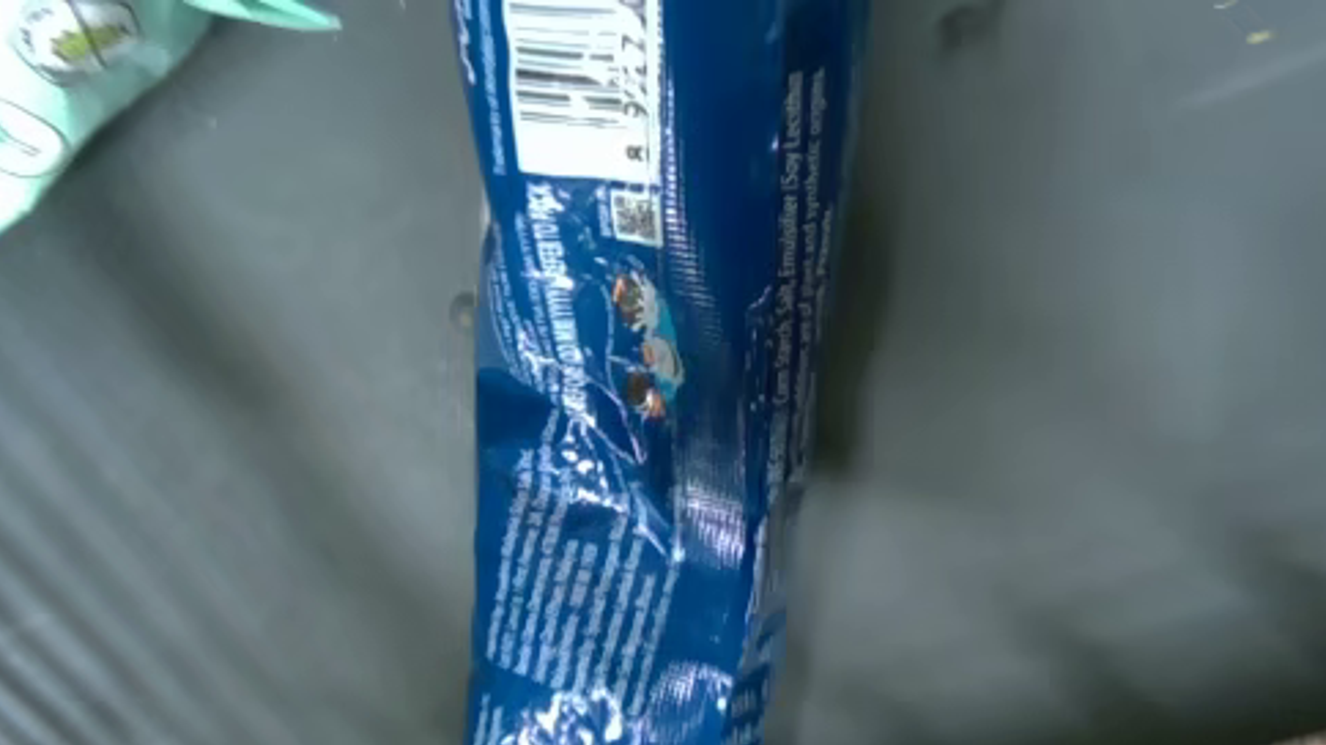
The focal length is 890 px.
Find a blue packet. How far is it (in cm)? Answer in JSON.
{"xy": [664, 108], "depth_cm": 9.2}
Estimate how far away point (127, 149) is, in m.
0.134
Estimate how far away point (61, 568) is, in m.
0.174
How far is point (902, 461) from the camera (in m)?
0.147
